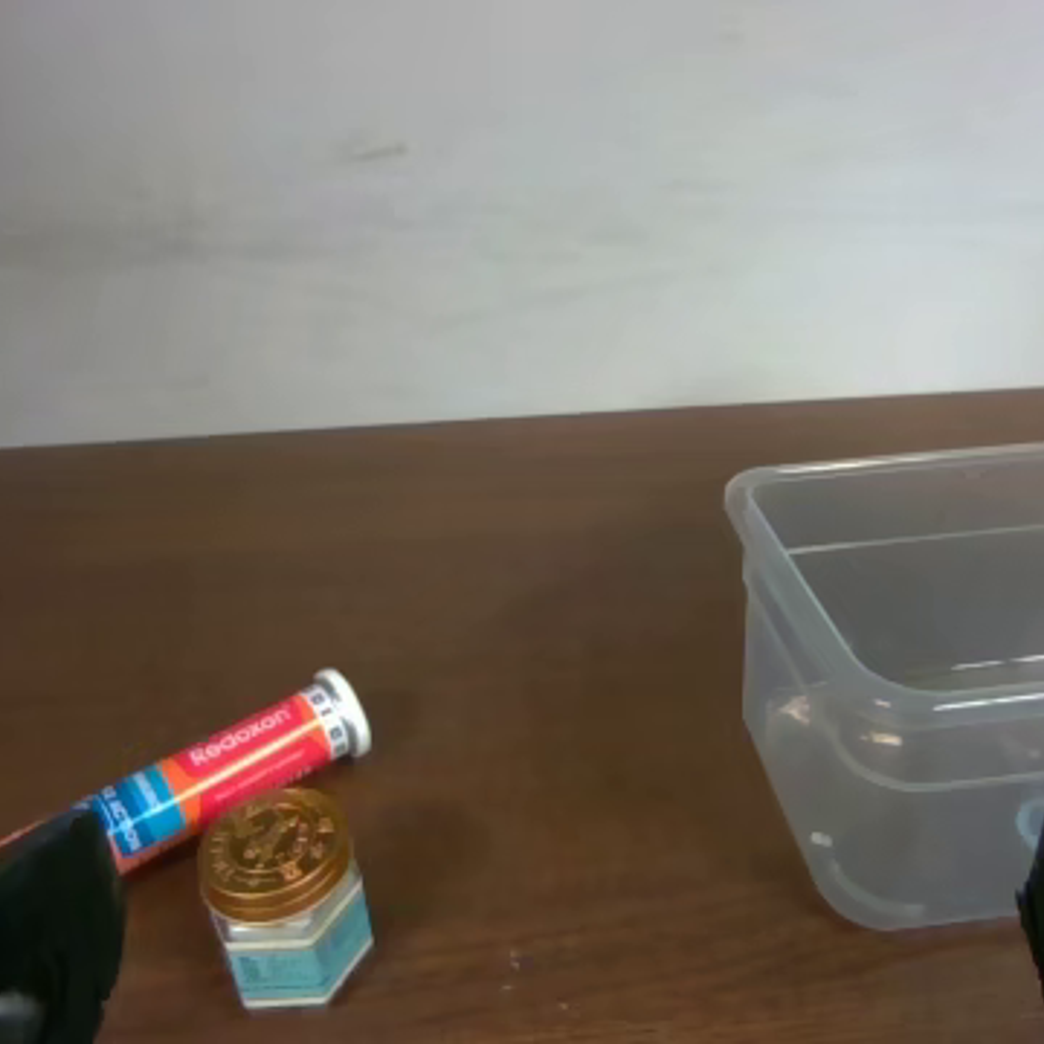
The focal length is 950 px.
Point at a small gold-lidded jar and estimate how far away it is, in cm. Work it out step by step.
Position in the image: (279, 880)
Endpoints: (216, 925), (357, 879)
Span in the image = √((357 - 216)² + (925 - 879)²) = 148 px
Real span ≈ 3.7 cm
Distance = focal length × real span / span in the image = 950 × 3.7 / 148 = 23.8 cm
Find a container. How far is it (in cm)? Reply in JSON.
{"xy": [1039, 610], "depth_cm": 37.5}
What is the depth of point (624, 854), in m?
0.310
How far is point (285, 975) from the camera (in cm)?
25.4
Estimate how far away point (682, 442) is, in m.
0.587
